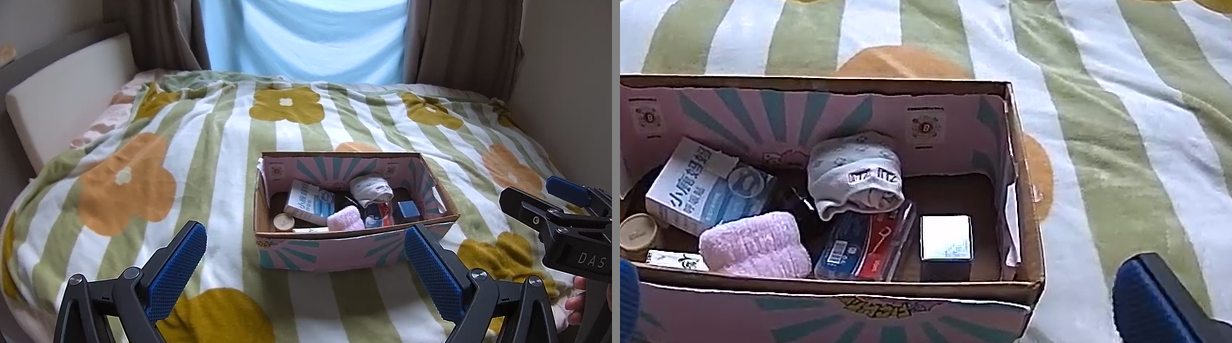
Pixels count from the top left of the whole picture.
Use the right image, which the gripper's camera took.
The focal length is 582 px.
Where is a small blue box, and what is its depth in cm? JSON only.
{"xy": [947, 237], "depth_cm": 37.9}
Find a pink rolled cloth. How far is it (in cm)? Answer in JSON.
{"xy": [754, 251], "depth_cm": 35.5}
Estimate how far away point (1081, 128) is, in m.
0.486
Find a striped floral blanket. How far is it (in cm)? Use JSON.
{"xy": [1201, 115], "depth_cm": 48.2}
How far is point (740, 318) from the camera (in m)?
0.315
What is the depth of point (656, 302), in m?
0.316
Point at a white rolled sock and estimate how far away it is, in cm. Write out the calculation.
Pixel: (858, 176)
Endpoints: (807, 182), (900, 170)
Size in pixels = sqrt((900 - 807)**2 + (182 - 170)**2) = 94 px
Real size ~ 6.9 cm
Distance = focal length * real size / size in pixels = 582 * 6.9 / 94 = 42.7 cm
